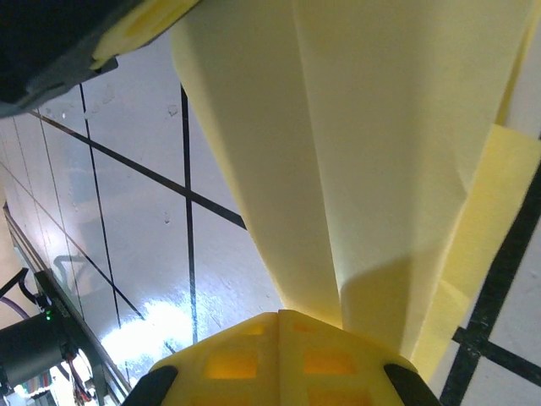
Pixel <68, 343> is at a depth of 36.2 cm.
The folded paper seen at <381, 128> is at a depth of 6.6 cm.
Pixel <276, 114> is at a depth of 8.5 cm.
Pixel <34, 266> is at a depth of 48.6 cm.
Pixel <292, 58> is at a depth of 7.7 cm.
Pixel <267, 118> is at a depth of 8.8 cm.
